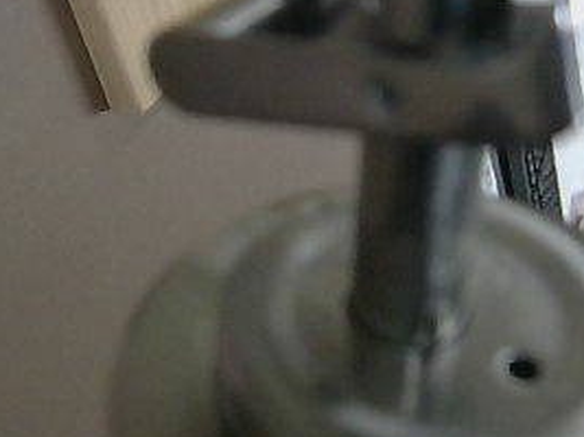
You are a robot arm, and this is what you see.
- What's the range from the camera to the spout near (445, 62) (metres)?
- 0.126 metres.
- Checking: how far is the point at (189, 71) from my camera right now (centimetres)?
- 14.5 centimetres.
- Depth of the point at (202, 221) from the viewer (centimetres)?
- 46.8 centimetres.
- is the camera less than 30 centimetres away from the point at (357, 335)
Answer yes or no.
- Yes.
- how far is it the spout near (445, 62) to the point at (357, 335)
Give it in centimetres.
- 5.2 centimetres.
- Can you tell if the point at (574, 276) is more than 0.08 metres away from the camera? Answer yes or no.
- Yes.
